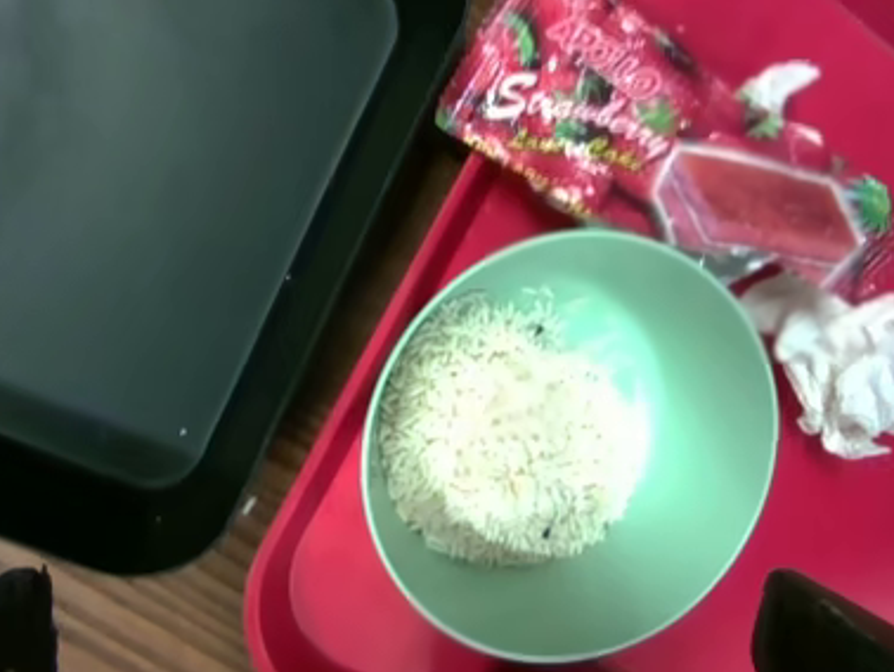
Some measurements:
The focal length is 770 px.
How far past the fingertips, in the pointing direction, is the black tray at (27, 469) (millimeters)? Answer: 104 millimeters
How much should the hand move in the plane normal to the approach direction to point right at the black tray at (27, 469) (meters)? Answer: 0.107 meters left, 0.055 meters down
